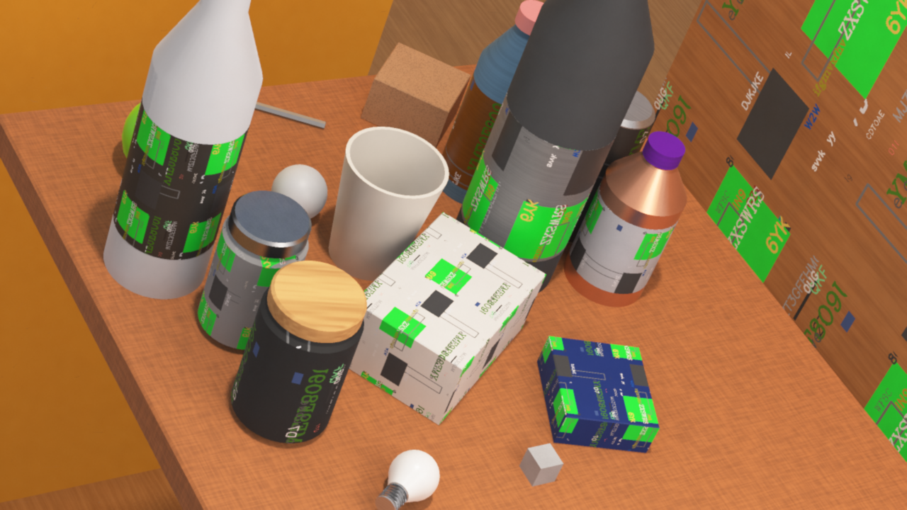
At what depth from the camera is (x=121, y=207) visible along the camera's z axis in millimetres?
1393

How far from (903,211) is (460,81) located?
0.397 meters

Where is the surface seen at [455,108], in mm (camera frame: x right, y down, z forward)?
(2, -124, 1665)

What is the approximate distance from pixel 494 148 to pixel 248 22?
0.252 m

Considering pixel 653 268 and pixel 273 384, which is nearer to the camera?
pixel 273 384

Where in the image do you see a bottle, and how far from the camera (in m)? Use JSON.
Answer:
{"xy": [628, 224], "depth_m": 1.513}

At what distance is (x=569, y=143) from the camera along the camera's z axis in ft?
4.712

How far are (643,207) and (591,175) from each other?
0.186 ft

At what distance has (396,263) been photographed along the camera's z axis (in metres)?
1.437

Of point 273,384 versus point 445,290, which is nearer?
point 273,384

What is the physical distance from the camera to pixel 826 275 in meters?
1.782

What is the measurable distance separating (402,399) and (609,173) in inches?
9.89

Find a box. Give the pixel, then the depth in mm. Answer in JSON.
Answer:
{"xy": [596, 394], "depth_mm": 1445}

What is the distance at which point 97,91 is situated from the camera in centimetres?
198.4

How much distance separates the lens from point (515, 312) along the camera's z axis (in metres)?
1.448

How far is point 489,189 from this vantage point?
1.490 metres

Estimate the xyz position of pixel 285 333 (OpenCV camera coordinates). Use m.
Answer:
(-0.111, 0.051, 1.293)

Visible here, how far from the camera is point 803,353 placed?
62.91 inches

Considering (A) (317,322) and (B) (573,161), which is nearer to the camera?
(A) (317,322)
